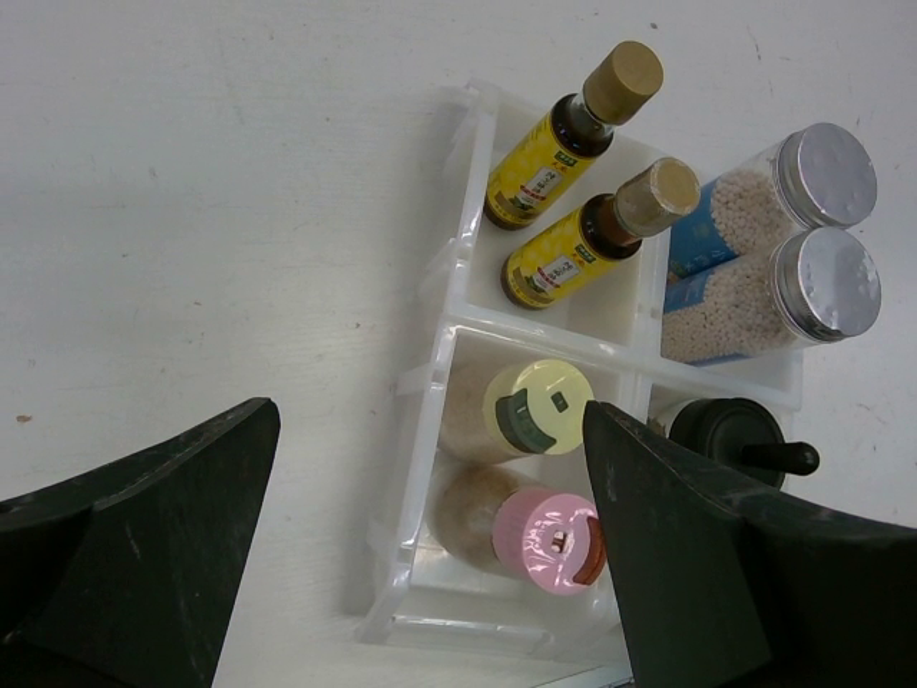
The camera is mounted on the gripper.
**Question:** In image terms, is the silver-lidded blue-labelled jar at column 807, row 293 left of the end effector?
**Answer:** No

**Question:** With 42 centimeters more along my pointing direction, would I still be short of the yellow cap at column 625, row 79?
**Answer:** No

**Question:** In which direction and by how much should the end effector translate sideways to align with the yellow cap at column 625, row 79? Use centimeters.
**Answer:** 8.4 centimeters right

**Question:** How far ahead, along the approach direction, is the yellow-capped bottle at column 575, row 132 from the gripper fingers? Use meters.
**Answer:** About 0.188 meters

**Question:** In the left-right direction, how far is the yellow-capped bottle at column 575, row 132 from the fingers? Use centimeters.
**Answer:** 7.0 centimeters right

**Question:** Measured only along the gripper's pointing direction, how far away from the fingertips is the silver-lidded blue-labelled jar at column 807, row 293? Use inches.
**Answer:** About 4.4 inches

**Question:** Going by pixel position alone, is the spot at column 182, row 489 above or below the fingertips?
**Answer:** Below

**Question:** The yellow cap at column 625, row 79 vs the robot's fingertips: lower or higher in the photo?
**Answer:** Higher

